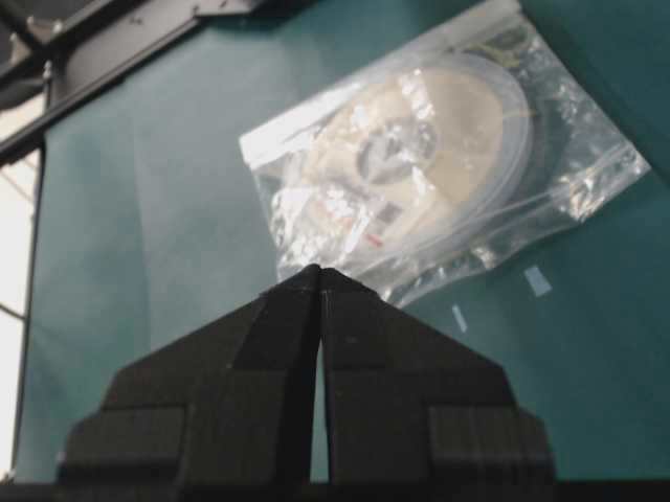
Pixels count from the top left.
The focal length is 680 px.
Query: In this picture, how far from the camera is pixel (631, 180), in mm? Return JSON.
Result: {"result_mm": 356}
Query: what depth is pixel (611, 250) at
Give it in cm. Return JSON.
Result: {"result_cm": 34.6}
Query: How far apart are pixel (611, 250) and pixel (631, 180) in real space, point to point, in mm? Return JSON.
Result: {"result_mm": 41}
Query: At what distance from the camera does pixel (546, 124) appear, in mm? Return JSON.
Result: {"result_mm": 401}
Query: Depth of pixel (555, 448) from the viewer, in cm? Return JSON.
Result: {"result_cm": 30.9}
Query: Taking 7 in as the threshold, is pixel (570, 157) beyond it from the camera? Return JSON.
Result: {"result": true}
